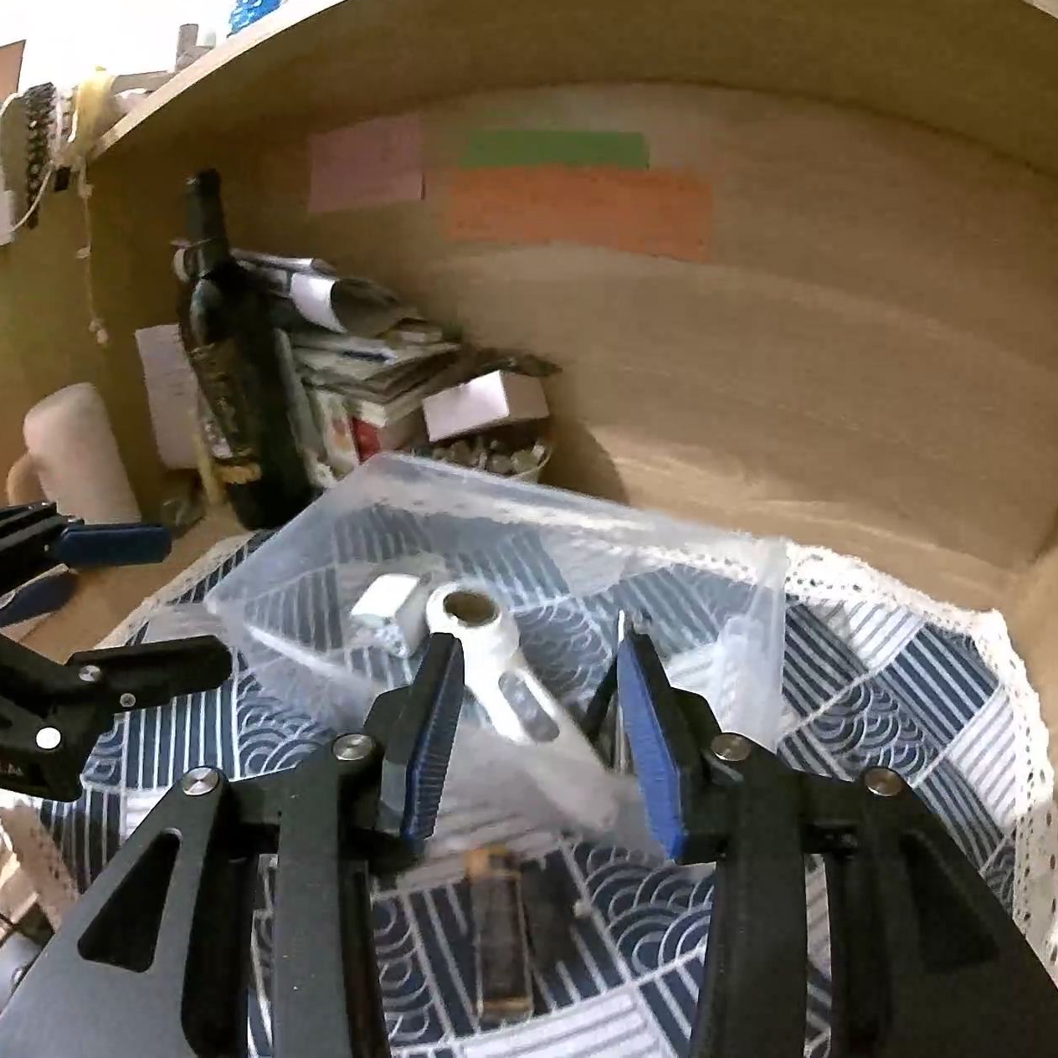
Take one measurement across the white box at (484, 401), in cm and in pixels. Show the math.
Real size ≈ 9.4 cm
Endpoints: (425, 415), (542, 389)
Size in the image = sqrt((542 - 425)^2 + (415 - 389)^2) = 120 px
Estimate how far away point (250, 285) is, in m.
0.306
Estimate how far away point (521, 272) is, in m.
0.368
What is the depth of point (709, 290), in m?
0.313
